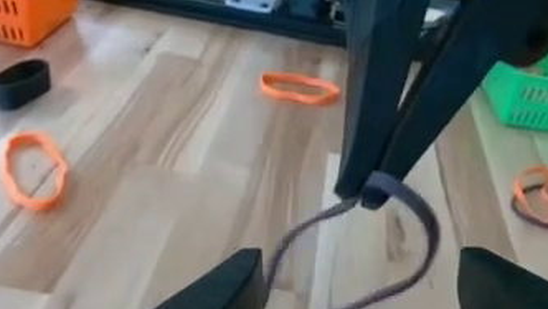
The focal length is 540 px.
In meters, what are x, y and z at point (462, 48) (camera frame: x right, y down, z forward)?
(0.041, -0.023, 0.115)

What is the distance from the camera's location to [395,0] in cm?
11.5

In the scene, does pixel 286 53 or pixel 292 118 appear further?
pixel 286 53

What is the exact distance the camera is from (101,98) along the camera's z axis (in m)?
0.44

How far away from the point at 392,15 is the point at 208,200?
0.25m

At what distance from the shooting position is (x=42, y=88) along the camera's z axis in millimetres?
428

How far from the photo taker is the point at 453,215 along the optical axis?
36.8 cm

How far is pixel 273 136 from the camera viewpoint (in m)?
0.42

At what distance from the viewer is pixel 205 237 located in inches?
12.74

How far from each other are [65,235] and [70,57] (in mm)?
223

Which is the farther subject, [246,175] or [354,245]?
[246,175]

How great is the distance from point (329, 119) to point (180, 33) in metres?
0.20

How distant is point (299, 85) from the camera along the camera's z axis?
49.5 centimetres

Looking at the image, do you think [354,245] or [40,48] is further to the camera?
[40,48]

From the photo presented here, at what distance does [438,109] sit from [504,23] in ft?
0.08

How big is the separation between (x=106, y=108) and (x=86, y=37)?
0.13 metres

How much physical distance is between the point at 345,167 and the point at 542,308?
51 millimetres

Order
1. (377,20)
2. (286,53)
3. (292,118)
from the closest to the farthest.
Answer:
(377,20), (292,118), (286,53)

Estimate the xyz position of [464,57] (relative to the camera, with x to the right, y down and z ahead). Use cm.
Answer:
(4.2, -2.1, 11.5)

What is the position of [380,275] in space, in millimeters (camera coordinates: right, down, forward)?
(64, 72, 314)

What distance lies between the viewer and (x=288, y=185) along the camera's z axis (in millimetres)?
374

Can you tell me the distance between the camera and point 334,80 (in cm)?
51.4

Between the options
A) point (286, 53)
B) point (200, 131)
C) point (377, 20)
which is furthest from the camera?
point (286, 53)
